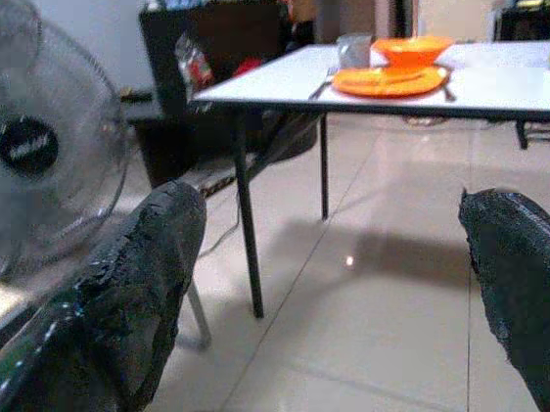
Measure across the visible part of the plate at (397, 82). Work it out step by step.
True size ~ 20.6 cm
Opposite edges: (333, 84), (442, 82)
Size in the image = sqrt((442 - 333)**2 + (84 - 82)**2) = 109 px
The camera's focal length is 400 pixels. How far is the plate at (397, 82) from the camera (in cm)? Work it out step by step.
Distance = focal length * true size / size in the image = 400 * 20.6 / 109 = 75.6 cm
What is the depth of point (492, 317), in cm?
8.9
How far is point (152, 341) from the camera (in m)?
0.07
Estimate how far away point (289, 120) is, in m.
0.97
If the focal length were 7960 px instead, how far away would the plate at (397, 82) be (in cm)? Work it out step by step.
Distance = focal length * true size / size in the image = 7960 * 20.6 / 109 = 1504.4 cm
